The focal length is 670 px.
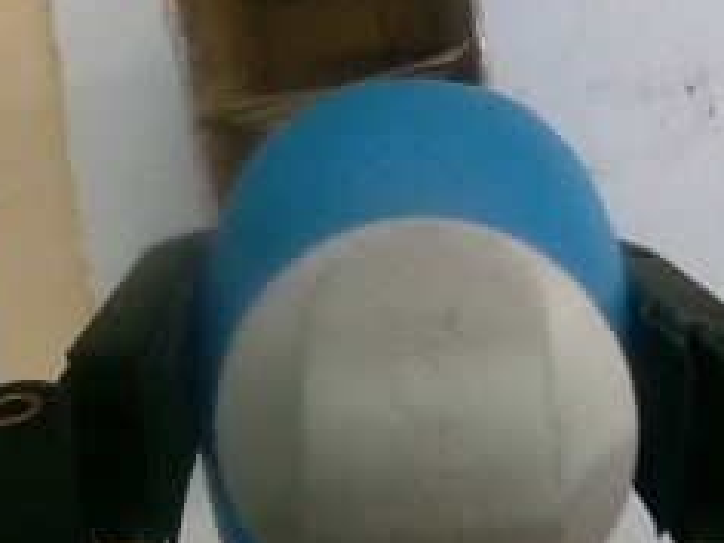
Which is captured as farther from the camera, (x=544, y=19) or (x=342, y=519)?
(x=544, y=19)

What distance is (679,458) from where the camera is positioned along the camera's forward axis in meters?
0.080

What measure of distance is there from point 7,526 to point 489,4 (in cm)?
38.8

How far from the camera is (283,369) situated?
0.063 meters

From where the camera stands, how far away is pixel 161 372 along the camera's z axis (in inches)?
2.94

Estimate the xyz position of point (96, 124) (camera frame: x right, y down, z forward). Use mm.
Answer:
(-167, -93, 406)

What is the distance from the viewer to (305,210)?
0.252 ft

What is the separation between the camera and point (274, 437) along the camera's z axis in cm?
6.2

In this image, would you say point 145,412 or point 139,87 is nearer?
point 145,412

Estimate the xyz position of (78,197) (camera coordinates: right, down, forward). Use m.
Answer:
(-0.180, -0.047, 0.412)

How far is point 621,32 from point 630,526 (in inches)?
11.23

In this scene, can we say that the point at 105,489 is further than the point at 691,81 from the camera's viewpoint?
No

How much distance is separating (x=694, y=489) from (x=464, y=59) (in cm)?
17.7

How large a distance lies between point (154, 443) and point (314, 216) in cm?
3.1

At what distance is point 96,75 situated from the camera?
0.404 m

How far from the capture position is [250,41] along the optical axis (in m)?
0.342

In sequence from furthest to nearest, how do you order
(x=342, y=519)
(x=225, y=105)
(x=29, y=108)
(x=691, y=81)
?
(x=29, y=108) > (x=691, y=81) > (x=225, y=105) > (x=342, y=519)

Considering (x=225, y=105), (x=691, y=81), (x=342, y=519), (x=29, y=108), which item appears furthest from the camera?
(x=29, y=108)

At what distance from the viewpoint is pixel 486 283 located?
6.5cm

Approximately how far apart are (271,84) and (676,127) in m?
0.234

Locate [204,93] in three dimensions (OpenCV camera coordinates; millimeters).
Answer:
(-59, -66, 241)

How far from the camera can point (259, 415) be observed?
6.4 centimetres

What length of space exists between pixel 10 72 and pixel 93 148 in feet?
0.277
